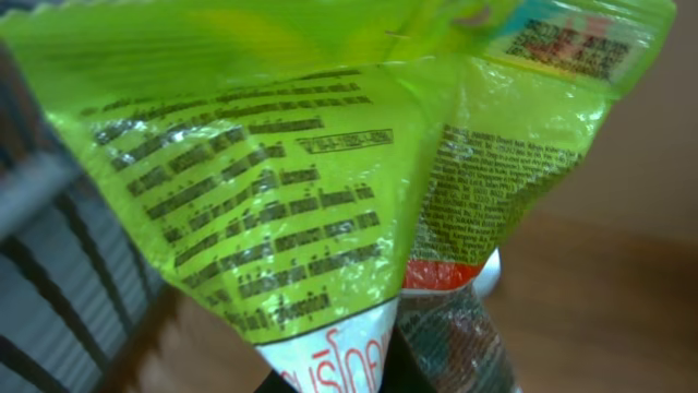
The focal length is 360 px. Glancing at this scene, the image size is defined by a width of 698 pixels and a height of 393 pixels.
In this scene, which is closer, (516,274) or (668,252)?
(516,274)

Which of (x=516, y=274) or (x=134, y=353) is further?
(x=516, y=274)

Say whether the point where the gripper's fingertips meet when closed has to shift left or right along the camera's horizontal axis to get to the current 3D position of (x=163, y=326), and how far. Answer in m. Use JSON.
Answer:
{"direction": "left", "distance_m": 0.198}

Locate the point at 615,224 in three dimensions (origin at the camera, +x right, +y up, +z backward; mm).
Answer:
(458, -46, -604)

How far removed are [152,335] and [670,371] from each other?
2.019 ft

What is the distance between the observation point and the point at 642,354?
17.62 inches

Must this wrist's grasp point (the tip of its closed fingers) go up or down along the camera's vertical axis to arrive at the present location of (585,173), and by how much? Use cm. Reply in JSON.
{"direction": "up", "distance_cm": 7.4}

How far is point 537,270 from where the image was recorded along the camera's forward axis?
20.05 inches

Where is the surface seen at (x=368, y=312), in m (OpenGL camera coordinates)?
(0.003, -0.020, -0.062)

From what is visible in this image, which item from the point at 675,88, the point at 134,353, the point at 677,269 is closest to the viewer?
the point at 134,353

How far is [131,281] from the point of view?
357 millimetres

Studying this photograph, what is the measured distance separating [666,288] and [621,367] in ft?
0.617

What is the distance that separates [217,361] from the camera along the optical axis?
0.361 metres

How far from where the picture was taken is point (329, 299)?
61 mm

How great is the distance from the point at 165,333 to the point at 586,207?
67.3 centimetres

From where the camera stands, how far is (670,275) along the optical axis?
1.794 feet

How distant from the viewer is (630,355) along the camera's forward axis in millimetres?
443

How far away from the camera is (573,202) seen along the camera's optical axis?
2.045 ft

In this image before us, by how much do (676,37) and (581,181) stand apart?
9.46 inches

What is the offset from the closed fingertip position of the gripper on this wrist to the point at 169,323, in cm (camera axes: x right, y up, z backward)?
(-19.3, -10.2, -28.2)

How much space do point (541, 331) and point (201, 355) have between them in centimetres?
40.5

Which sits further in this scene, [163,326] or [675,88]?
[675,88]

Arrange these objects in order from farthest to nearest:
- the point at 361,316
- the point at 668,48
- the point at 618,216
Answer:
the point at 618,216 > the point at 668,48 > the point at 361,316

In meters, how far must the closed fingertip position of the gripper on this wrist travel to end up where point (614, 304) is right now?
0.556

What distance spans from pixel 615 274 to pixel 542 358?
0.216 metres

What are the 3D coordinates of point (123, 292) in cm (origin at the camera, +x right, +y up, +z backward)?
(-22.5, -9.4, -34.9)

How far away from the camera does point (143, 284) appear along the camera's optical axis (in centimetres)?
37.7
